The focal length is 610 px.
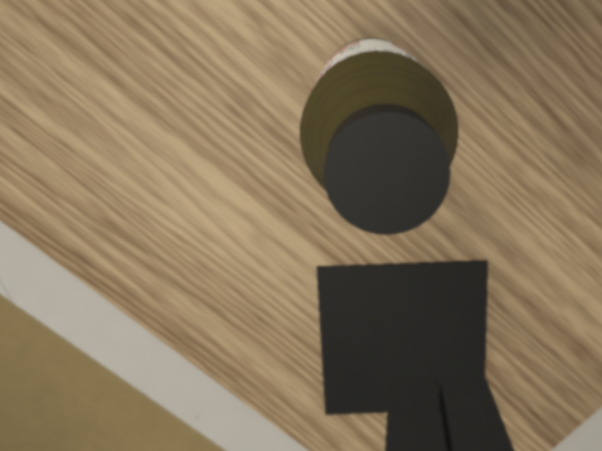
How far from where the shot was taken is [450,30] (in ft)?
0.909

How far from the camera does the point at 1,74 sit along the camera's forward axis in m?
0.303

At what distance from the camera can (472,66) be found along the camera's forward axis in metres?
0.282

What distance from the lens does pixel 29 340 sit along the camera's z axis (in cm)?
121.5

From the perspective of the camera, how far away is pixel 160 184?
315 mm

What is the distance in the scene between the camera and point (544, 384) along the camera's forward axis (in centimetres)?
33.7

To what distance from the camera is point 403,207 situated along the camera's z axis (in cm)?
14.4

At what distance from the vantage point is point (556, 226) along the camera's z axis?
0.305m
